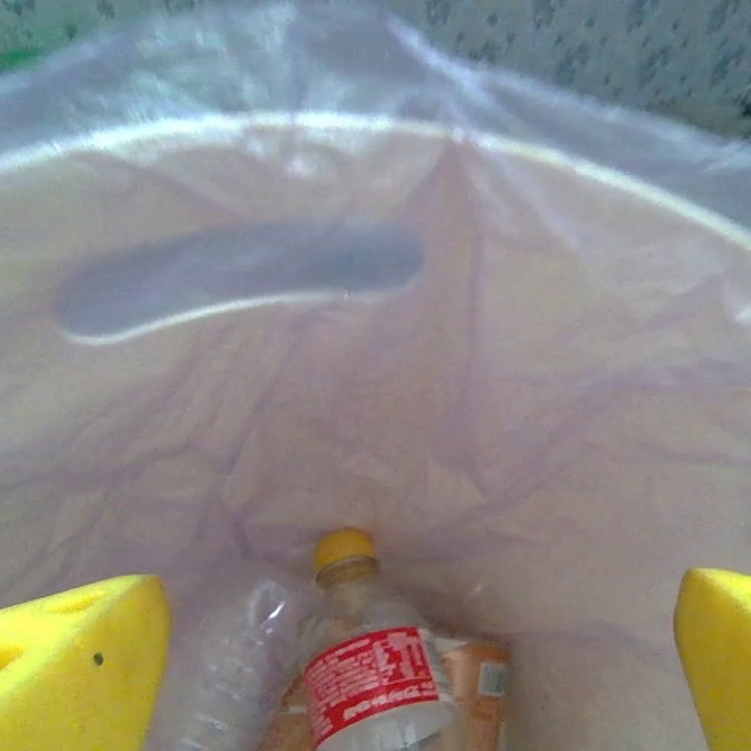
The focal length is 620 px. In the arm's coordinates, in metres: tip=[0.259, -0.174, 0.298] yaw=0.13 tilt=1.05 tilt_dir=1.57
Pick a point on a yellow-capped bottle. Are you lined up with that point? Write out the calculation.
Yellow-capped bottle: at (357, 675)
Going straight down, the gripper lands at: (316, 718)
Error right in the picture ≈ 0.014 m
Error up in the picture ≈ 0.015 m
Picture right, in the arm's axes = (cos(yaw), sin(yaw)) = (cos(0.13), sin(0.13)) = (0.992, 0.130)
Picture up, in the arm's axes = (-sin(yaw), cos(yaw)) = (-0.130, 0.992)
Move = error right × picture right + error up × picture up = 0.014 × (0.992, 0.130) + 0.015 × (-0.130, 0.992) = (0.012, 0.017) m
New position = tip + move = (0.259, -0.174) + (0.012, 0.017) = (0.271, -0.157) m
Distance to move = √(0.012² + 0.017²) = 0.021 m
Lined up (within 0.02 m)? 0.021 ≥ 0.02, so no
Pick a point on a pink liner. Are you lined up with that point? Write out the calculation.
Pink liner: at (420, 391)
Going straight down, the gripper lands at: (316, 718)
Error right in the picture ≈ 0.021 m
Error up in the picture ≈ 0.097 m
Picture right, in the arm's axes = (cos(yaw), sin(yaw)) = (cos(0.13), sin(0.13)) = (0.992, 0.130)
Picture up, in the arm's axes = (-sin(yaw), cos(yaw)) = (-0.130, 0.992)
Move = error right × picture right + error up × picture up = 0.021 × (0.992, 0.130) + 0.097 × (-0.130, 0.992) = (0.008, 0.099) m
New position = tip + move = (0.259, -0.174) + (0.008, 0.099) = (0.267, -0.075) m
Distance to move = √(0.008² + 0.099²) = 0.099 m
Lined up (within 0.02 m)? 0.099 ≥ 0.02, so no
